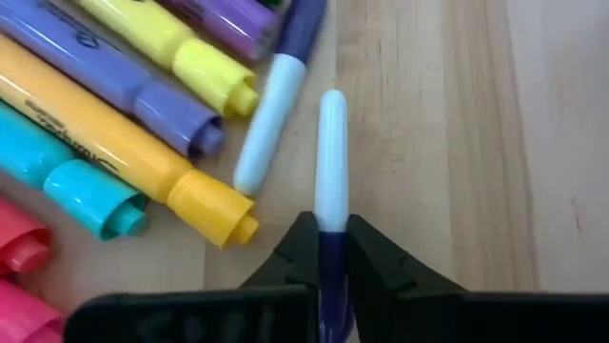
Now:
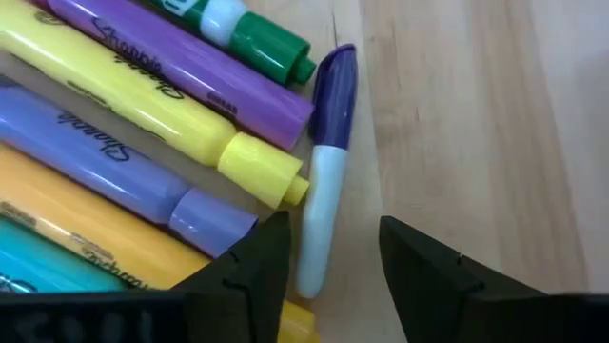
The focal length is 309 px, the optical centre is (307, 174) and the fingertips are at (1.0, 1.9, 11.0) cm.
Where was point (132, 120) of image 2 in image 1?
[98, 16]
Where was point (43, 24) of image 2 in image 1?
out of view
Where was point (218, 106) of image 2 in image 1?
[188, 7]
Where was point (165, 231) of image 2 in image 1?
[129, 118]
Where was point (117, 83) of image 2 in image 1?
out of view
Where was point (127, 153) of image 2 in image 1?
[98, 42]
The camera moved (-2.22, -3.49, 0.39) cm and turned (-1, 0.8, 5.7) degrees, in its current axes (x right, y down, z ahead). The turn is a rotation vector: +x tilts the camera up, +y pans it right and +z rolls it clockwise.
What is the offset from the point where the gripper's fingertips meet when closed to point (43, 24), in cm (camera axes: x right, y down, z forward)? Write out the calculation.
In image 1: out of view, so can't triangulate
Estimated depth ~ 9.8 cm
Right of the camera = (x - centre x) * depth / focal length = (43 - 307) * 9.8 / 309 = -8.4 cm
Down from the camera = (y - centre y) * depth / focal length = (24 - 174) * 9.8 / 309 = -4.8 cm
Offset = (right, down, depth) - fingertips = (-8.4, -4.8, 9.8) - (1.0, 1.9, 11.0) = (-9.4, -6.7, -1.2) cm
Between the fingers? no
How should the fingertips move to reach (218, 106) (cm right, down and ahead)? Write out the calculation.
In image 1: (188, 7)
Lens distortion: small
Without the rotation = (188, 7) rotated by (1, -0.8, -5.7) degrees = (165, 12)
Disparity in y = 12 - 106 = -94 px
Pixels from centre = 12 - 174 = -162 px
Depth = (focal length * move down - pixels from centre * move ahead) / disparity = (309 * (-3.49) - (-162) * 0.39) / (-94) = (-1078.41 - (-63.18)) / (-94) = -1015.23 / (-94) = 10.8 cm
Right of the camera = (x - centre x) * depth / focal length = (218 - 307) * 10.8 / 309 = -3.1 cm
Down from the camera = (y - centre y) * depth / focal length = (106 - 174) * 10.8 / 309 = -2.4 cm
Offset = (right, down, depth) - fingertips = (-3.1, -2.4, 10.8) - (1.0, 1.9, 11.0) = (-4.1, -4.3, -0.2) cm
Between the fingers? no
